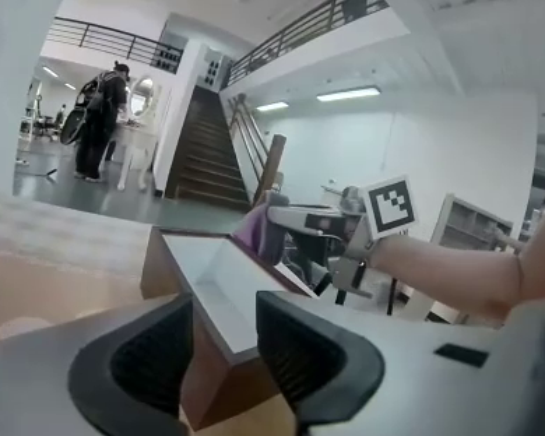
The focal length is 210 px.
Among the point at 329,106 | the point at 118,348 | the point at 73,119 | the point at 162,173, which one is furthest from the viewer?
the point at 329,106

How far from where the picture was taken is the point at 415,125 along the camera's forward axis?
265.5cm

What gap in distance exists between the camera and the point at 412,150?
8.850 feet

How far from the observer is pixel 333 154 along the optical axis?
3.748m

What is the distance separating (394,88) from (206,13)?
5.591m

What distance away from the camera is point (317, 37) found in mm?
2431

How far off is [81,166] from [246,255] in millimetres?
2696

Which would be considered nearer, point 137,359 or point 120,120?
point 137,359

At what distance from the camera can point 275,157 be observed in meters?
3.094

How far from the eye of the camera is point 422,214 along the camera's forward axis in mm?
2579

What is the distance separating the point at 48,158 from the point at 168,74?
13.999 feet

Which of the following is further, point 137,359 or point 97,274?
point 97,274

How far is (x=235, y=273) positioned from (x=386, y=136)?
350.4cm

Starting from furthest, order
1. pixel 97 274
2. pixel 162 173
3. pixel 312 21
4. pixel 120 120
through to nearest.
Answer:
pixel 312 21 → pixel 162 173 → pixel 120 120 → pixel 97 274

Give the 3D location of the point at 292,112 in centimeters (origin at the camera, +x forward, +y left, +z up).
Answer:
(462.0, -54.3, 244.3)

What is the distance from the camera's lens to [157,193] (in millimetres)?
2414

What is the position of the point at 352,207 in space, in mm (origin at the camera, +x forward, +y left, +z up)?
(280, -106, 12)

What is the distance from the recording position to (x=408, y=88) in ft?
8.808

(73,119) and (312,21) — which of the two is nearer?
(73,119)

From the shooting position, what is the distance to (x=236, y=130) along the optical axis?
438.5cm

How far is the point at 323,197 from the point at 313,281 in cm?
246.1

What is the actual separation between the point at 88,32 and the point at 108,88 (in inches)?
187.95

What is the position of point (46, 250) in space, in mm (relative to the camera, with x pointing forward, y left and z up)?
(209, 333, -63)
